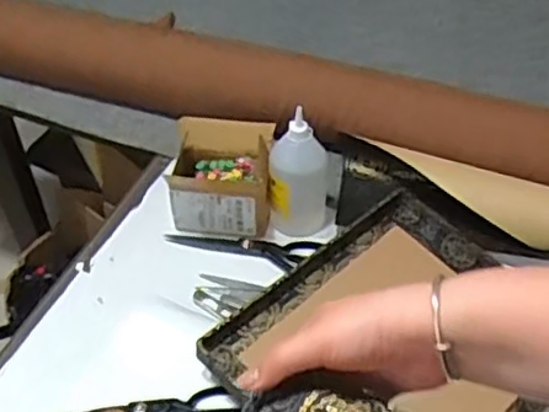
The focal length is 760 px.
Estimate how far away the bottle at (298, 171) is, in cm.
103.5
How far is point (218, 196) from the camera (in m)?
0.998
